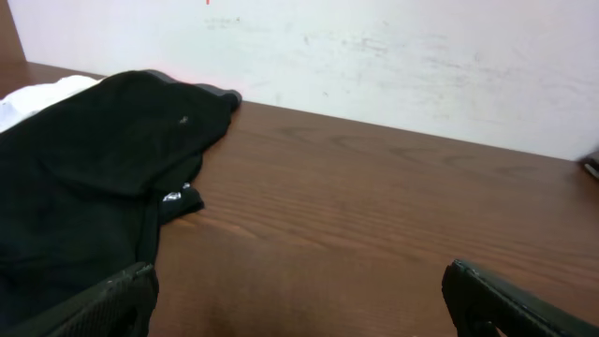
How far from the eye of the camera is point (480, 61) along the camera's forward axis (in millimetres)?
544

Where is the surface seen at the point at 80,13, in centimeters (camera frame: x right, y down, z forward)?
(-39.4, -27.6, 53.4)

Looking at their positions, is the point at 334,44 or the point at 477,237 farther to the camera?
the point at 334,44

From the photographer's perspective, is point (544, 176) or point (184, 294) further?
point (544, 176)

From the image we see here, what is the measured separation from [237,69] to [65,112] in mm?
288

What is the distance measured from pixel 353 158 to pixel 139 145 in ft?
0.997

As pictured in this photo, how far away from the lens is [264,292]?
0.264 m

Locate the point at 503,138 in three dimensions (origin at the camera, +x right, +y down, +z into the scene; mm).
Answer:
(417, -64, 627)

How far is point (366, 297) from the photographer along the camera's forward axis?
10.98 inches

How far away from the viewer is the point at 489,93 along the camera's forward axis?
57.6cm

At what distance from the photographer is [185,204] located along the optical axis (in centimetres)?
32.4

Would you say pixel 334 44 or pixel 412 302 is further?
pixel 334 44

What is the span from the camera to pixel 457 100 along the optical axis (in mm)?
588

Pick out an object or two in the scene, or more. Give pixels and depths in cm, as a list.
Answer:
- white T-shirt (27, 98): 38.8 cm
- trousers (76, 187): 29.7 cm

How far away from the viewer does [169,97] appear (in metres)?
0.480

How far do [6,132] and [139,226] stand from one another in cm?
19.4

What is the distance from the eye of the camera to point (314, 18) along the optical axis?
52.0 cm

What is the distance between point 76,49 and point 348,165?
0.555 m
